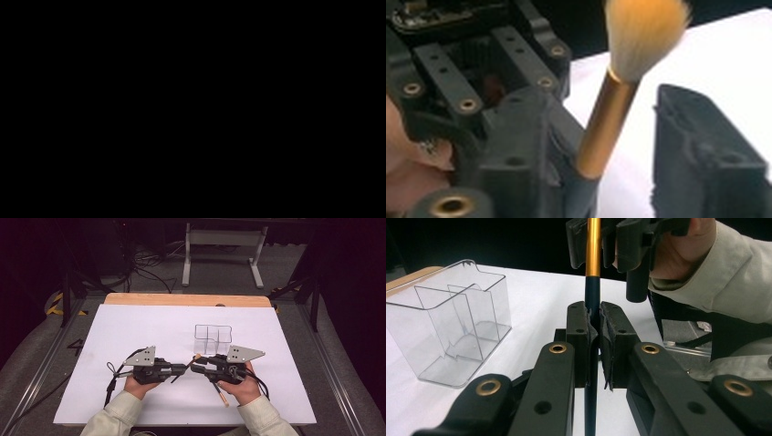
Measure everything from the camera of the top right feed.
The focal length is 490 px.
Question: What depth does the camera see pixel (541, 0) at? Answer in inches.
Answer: About 38.5 inches from the camera.

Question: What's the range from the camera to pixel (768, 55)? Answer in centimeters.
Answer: 51.1 centimeters or so.

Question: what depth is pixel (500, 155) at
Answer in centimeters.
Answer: 7.8 centimeters, roughly.

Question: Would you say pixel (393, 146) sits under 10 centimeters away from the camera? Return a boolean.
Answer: false

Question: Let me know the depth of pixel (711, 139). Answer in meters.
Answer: It's 0.085 meters away.

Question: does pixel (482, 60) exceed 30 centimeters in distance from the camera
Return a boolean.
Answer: false

